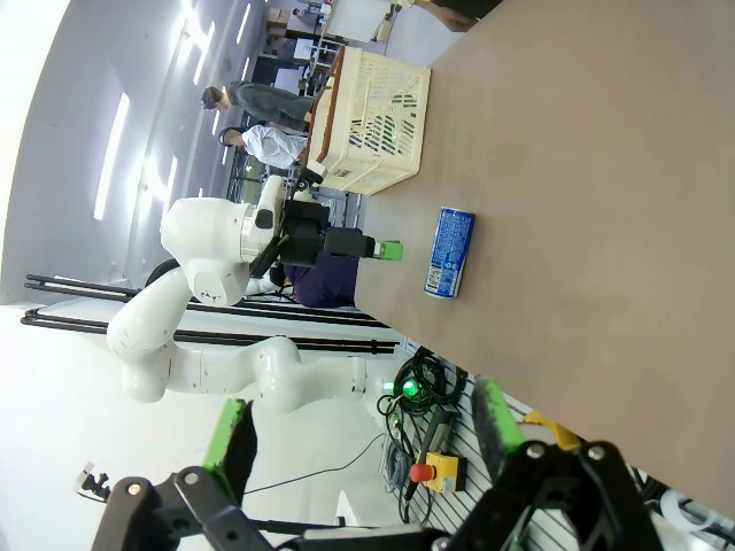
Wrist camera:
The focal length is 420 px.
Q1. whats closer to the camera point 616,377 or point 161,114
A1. point 616,377

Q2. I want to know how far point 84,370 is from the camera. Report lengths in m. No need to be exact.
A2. 1.4

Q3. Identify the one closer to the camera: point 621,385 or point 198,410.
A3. point 621,385

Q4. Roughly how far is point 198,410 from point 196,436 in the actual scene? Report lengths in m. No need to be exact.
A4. 0.1

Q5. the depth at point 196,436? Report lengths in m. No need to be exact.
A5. 1.4

